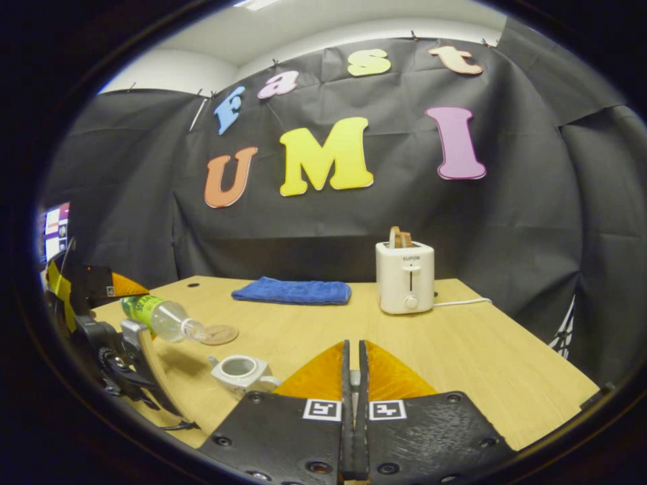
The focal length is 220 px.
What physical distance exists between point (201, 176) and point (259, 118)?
449mm

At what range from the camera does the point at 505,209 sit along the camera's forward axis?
0.48 m

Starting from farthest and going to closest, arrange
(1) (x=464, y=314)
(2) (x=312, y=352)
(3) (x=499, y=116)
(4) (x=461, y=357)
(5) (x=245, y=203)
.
(5) (x=245, y=203)
(3) (x=499, y=116)
(1) (x=464, y=314)
(2) (x=312, y=352)
(4) (x=461, y=357)

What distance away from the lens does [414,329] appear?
0.35 meters

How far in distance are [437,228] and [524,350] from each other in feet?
1.59

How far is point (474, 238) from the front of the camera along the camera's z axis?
0.55 meters

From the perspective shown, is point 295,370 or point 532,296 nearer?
point 295,370

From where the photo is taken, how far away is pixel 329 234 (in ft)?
2.36

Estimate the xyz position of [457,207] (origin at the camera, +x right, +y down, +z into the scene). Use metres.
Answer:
(0.403, -0.127, 0.551)

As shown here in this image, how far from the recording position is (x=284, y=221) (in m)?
0.78

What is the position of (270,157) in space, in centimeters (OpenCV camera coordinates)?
(-23.2, -39.9, 81.4)

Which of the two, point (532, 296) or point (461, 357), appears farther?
point (532, 296)

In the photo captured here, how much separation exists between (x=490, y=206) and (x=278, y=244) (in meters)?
0.74

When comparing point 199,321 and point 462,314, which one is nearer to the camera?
point 462,314

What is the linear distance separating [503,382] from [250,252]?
2.889ft

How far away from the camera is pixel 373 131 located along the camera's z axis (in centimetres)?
64.3

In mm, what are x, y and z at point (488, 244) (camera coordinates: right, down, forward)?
(509, 2, 526)

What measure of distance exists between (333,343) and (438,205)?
0.53 m

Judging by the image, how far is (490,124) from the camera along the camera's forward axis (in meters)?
0.44

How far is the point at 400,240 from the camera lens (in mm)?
511

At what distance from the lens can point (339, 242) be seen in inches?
27.87

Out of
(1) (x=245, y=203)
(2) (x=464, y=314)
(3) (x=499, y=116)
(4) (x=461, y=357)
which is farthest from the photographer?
(1) (x=245, y=203)

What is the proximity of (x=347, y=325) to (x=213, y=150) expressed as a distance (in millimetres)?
1142
